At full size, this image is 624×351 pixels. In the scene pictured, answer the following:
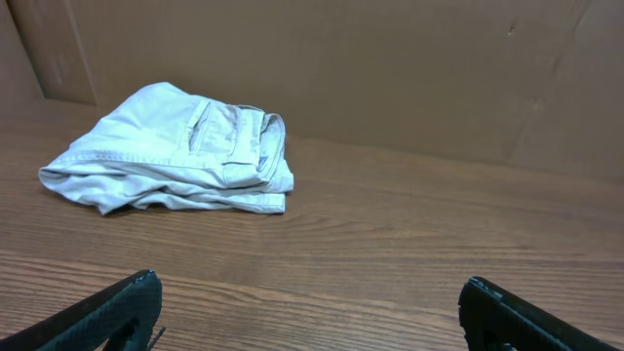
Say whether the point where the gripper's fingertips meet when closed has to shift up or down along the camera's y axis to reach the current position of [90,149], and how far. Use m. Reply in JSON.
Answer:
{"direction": "up", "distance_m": 0.066}

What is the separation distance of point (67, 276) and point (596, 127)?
82.1cm

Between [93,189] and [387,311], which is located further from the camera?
[93,189]

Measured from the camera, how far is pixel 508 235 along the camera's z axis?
423 millimetres

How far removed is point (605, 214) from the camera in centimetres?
51.0

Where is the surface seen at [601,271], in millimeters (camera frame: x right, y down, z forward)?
(353, 116, 384)

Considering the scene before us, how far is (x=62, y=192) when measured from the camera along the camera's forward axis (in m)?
0.356

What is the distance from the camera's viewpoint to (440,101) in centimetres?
56.5

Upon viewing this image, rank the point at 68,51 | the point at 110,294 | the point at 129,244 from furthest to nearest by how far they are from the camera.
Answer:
the point at 68,51, the point at 129,244, the point at 110,294

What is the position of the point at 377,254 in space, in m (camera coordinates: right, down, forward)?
(0.073, 0.088, 0.356)

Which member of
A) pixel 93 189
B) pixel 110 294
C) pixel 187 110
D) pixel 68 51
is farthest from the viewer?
pixel 68 51

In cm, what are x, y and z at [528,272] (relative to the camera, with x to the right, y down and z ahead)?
(25.2, 11.1, 36.5)

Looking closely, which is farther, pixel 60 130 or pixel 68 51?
pixel 68 51

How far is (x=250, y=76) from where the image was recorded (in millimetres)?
557

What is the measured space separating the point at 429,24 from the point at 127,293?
21.64 inches

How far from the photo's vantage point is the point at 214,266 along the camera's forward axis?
1.018 feet

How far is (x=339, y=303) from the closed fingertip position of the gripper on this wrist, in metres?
0.216

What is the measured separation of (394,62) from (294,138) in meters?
0.220

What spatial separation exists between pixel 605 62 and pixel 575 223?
0.279m

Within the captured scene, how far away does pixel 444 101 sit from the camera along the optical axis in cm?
56.5

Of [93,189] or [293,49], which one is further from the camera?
[293,49]

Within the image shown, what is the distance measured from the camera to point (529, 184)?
565 mm

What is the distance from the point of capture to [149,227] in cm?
34.4

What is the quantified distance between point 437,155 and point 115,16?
61.9cm

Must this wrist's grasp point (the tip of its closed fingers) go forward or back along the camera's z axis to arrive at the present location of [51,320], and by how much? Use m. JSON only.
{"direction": "back", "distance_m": 0.033}

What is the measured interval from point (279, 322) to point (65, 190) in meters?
0.289

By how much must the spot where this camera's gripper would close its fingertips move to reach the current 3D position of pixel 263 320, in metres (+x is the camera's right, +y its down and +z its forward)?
(-0.040, 0.088, 0.172)
